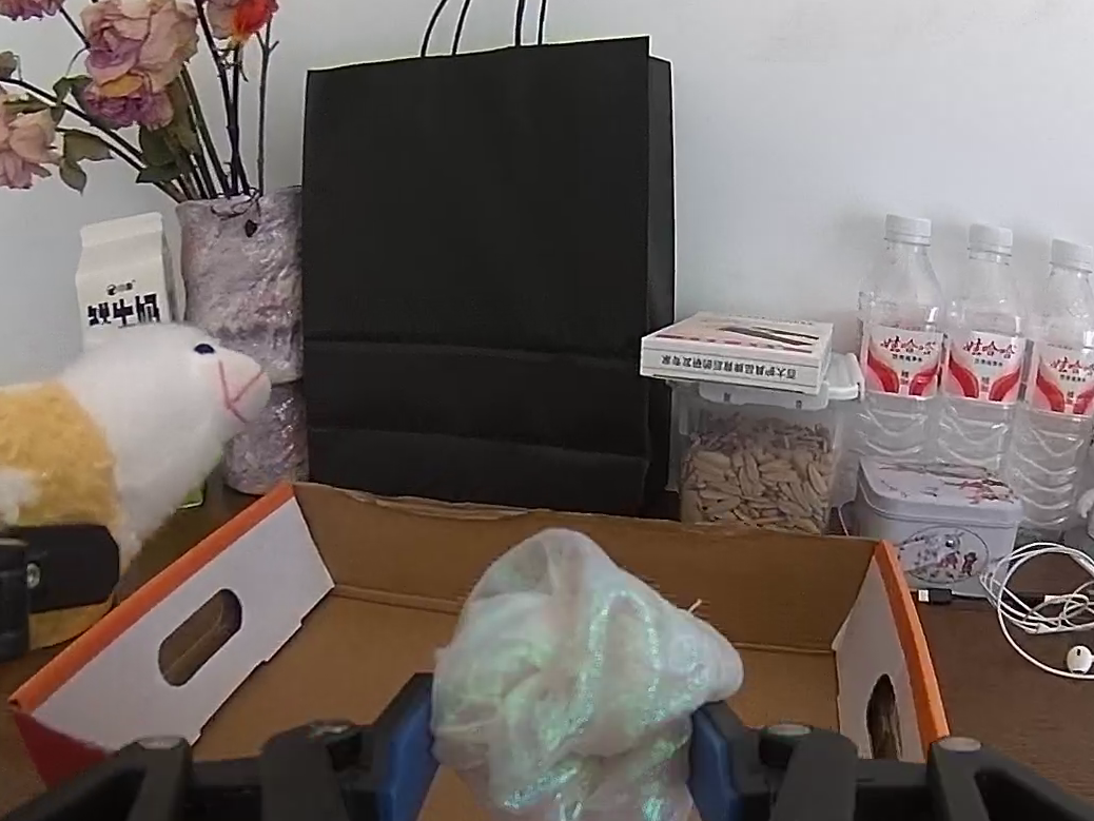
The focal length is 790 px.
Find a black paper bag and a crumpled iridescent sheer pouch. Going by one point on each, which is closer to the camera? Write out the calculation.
Black paper bag: at (486, 275), depth ~ 49.1 cm
Crumpled iridescent sheer pouch: at (581, 676), depth ~ 12.2 cm
Comparison: 12.2 < 49.1
Closer: crumpled iridescent sheer pouch
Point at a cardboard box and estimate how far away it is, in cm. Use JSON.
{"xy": [265, 581], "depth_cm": 40.1}
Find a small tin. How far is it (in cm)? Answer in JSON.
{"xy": [939, 507], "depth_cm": 44.2}
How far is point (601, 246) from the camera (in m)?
0.458
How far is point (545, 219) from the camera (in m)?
0.465
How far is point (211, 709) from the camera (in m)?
0.350
